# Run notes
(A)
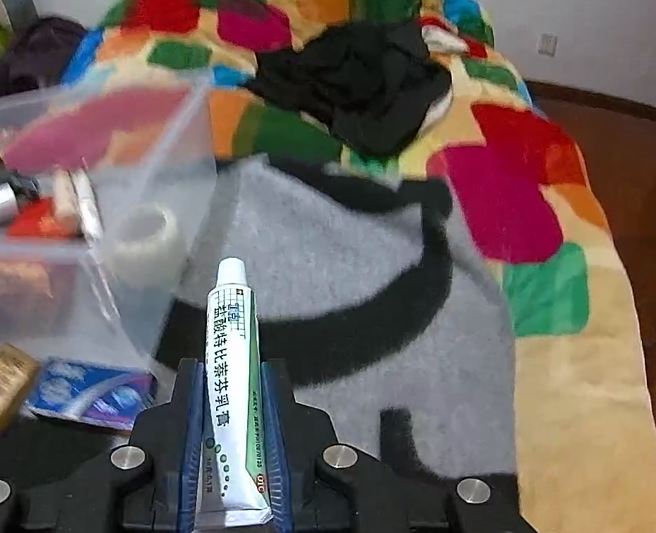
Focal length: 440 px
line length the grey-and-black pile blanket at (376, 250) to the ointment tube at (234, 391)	126 mm
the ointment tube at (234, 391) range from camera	112 mm
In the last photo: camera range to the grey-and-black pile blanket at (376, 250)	220 mm
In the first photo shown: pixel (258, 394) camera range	114 mm
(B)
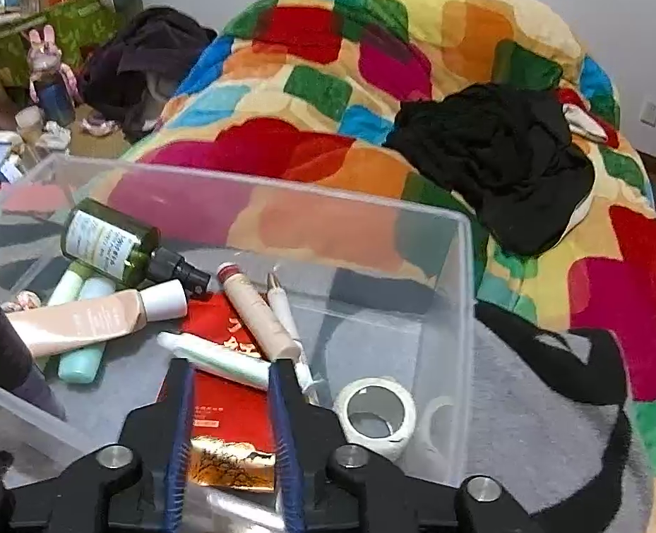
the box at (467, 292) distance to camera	172 mm
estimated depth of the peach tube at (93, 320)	206 mm
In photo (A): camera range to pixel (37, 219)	229 mm
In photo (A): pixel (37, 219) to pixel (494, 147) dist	480 mm
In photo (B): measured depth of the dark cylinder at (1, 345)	131 mm
